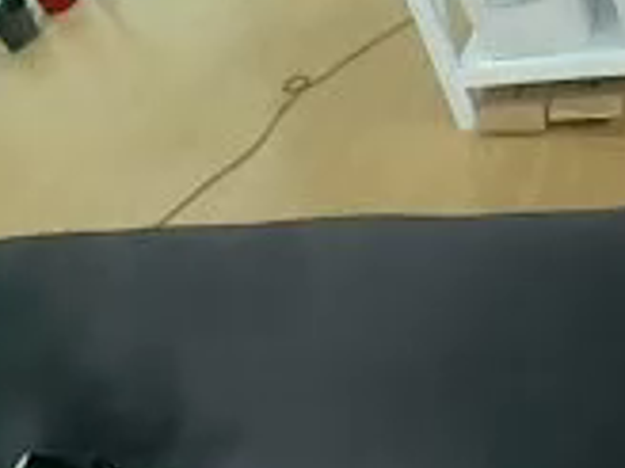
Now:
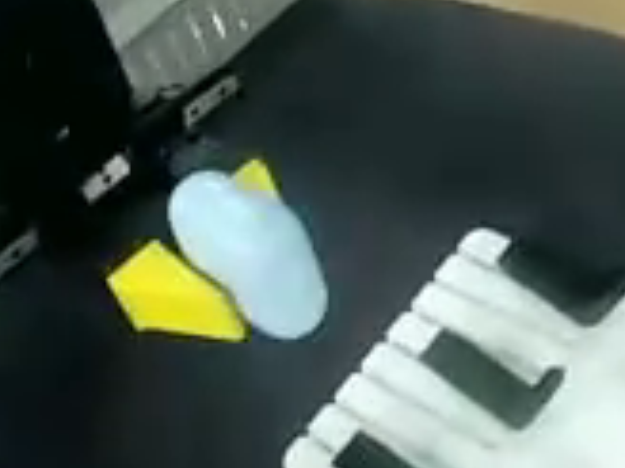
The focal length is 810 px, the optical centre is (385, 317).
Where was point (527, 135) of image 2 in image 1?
[86, 351]
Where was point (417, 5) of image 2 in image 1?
[31, 250]
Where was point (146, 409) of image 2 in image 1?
out of view
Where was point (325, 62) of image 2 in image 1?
out of view
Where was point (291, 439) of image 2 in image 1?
out of view
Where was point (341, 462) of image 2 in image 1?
out of view
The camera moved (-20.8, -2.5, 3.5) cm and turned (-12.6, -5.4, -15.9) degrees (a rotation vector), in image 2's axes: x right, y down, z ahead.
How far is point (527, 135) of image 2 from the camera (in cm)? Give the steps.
In image 1: (86, 351)
Lens distortion: too large to triangulate
Depth by eye ≈ 45.1 cm
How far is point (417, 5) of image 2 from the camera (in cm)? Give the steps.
In image 1: (31, 250)
Lens distortion: too large to triangulate
Depth by eye ≈ 56.0 cm
